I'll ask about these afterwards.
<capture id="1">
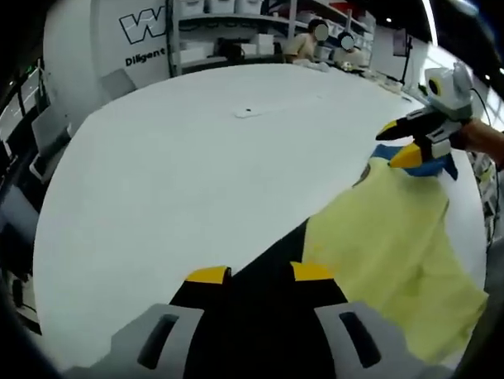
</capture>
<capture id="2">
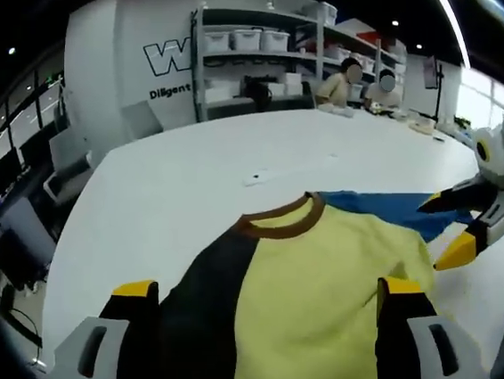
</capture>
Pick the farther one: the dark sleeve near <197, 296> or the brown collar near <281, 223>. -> brown collar
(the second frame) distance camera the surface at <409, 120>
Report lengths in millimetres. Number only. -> 960
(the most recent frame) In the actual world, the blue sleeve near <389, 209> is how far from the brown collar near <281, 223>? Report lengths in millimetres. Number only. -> 199
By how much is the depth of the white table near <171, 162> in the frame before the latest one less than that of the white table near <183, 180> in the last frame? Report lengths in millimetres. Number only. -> 182
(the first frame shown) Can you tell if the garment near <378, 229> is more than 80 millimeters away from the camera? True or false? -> True
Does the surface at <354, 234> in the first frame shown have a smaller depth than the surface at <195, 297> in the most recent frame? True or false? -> True
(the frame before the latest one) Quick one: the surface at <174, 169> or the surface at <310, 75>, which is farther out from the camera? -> surface at <310, 75>
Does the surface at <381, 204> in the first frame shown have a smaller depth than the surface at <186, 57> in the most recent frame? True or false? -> True
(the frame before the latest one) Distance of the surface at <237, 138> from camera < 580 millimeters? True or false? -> True
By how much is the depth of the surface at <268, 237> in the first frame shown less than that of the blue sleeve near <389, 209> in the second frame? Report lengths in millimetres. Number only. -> 121
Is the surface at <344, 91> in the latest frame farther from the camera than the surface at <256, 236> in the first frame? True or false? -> True
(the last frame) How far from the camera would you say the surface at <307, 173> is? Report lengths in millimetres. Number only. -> 384
